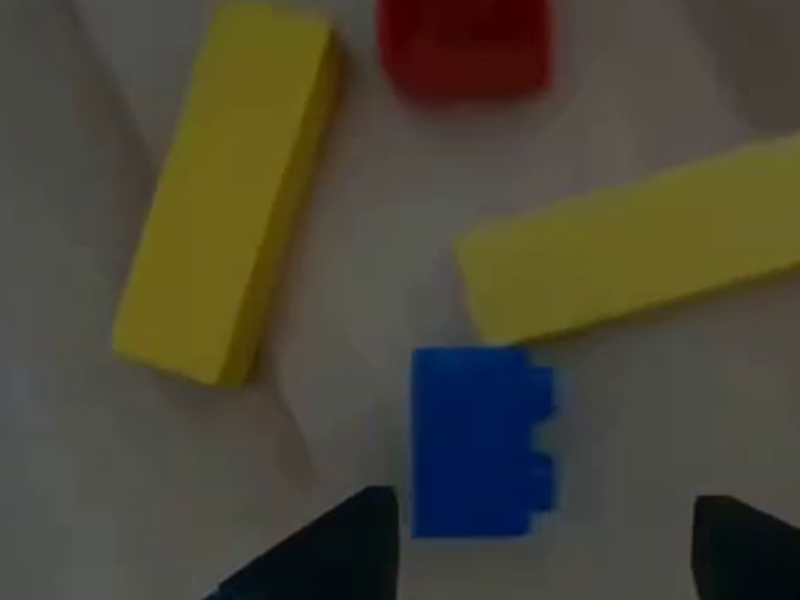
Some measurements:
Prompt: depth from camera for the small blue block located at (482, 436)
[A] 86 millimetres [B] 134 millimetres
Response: B

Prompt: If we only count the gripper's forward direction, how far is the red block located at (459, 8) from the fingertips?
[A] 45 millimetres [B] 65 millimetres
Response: B

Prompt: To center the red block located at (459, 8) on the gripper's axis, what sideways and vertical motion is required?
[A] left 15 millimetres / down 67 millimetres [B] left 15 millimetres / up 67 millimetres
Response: B

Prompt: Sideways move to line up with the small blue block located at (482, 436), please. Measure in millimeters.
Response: left 10 millimetres

